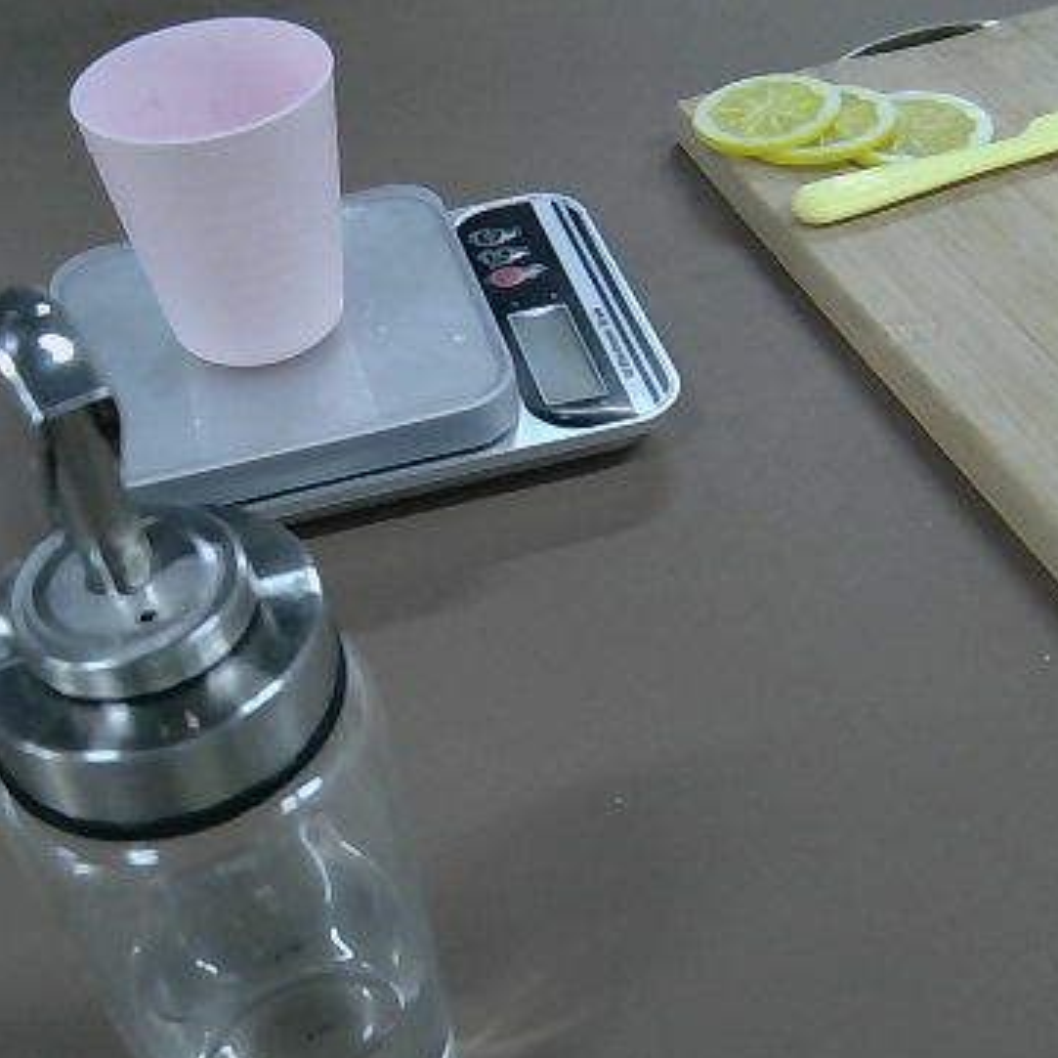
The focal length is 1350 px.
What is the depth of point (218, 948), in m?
0.202
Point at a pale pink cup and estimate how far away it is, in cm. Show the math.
Position in the image: (159, 98)
Edge pixels: (111, 198), (339, 186)
Size in pixels = √((339 − 111)² + (198 − 186)²) = 228 px
Physical size ≈ 6.6 cm
Distance = focal length × physical size ÷ size in pixels = 1350 × 6.6 ÷ 228 = 39.1 cm
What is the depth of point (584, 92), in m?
0.618
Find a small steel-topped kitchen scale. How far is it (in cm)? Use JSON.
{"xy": [493, 347], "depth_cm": 43.4}
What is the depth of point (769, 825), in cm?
35.0
